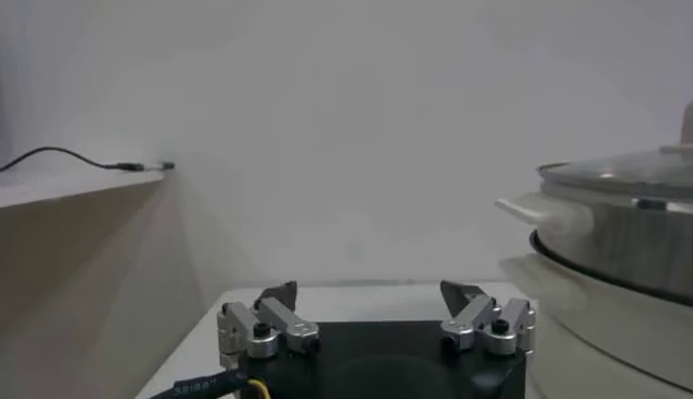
> Work out how far the point at 235,85 is from the camera's viewpoint. [centimetres] Number only.
59.9
> Work out how far the steamer @ 632,229 is from the camera's viewpoint. [centimetres] Number only.
23.1
> Work out how far the point at 555,294 is from the camera's viewpoint. [centimetres] Number only.
28.1
> Work out how far the point at 621,263 is from the camera's viewpoint. [centimetres] Number only.
24.0
> Work out how far the point at 494,128 is from the camera's viewpoint. [centimetres] Number only.
59.3
> Work out how far the point at 634,33 is from the camera's viewpoint. [centimetres] Number only.
55.9
> What's the z-distance of the point at 365,34 from the camera in centimetres? Number only.
57.6
